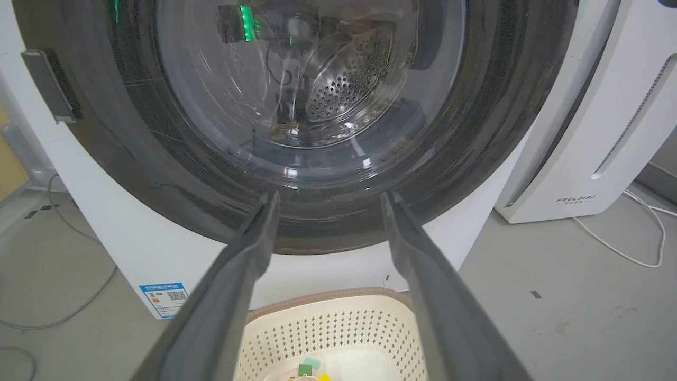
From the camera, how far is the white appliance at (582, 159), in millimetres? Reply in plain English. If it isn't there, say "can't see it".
That's 615 mm.
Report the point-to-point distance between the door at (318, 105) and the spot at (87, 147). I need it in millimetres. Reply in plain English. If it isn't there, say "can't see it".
245 mm or so.
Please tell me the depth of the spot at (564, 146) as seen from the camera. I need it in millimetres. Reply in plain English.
The spot at (564, 146) sits about 588 mm away.
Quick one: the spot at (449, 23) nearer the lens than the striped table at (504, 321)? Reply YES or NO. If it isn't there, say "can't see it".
can't see it
